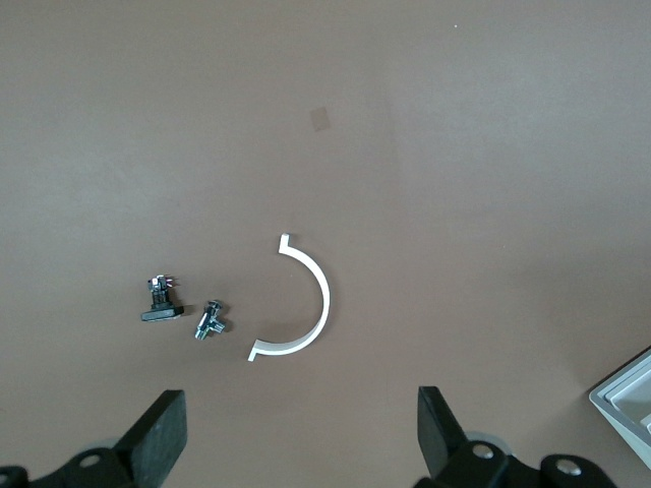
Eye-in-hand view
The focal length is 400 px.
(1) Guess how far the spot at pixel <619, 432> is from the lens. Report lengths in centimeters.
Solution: Roughly 54.9 centimeters
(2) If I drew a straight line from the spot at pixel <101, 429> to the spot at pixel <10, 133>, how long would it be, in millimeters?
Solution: Roughly 470 millimeters
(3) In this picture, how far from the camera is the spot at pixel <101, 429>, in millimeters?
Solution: Roughly 628 millimeters
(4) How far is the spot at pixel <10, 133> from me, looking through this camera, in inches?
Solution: Roughly 22.1 inches
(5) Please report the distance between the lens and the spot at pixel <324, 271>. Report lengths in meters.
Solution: Roughly 0.574 meters
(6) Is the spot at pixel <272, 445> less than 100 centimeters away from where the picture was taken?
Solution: Yes
